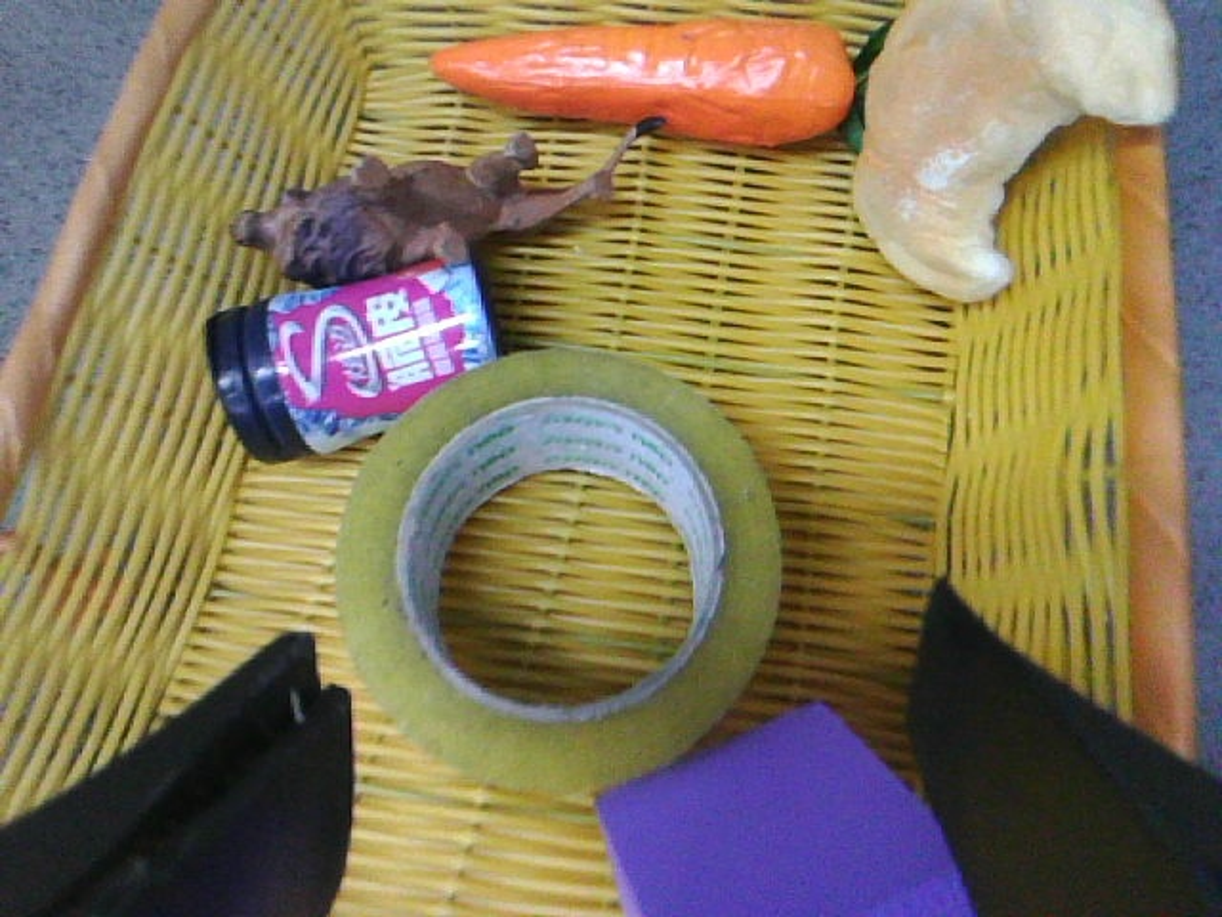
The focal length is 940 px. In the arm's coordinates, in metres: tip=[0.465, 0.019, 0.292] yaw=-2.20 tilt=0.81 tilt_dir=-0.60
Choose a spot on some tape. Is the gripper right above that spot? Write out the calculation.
Tape: at (560, 568)
Spot straight below the gripper: (644, 779)
Gap right in the image ~ -0.025 m
Gap up in the image ~ 0.066 m
Image right, in the arm's axes = (cos(yaw), sin(yaw)) = (cos(-2.20), sin(-2.20)) = (-0.589, -0.808)
Image up, in the arm's axes = (-sin(yaw), cos(yaw)) = (0.808, -0.589)
Move = gap right * image right + gap up * image up = -0.025 * (-0.589, -0.808) + 0.066 * (0.808, -0.589) = (0.068, -0.019) m
New position = tip + move = (0.465, 0.019) + (0.068, -0.019) = (0.533, 0.000) m
Length of the move = sqrt(0.068**2 + (-0.019)**2) = 0.071 m
Lined up (within 0.02 m)? 0.071 >= 0.02, so no
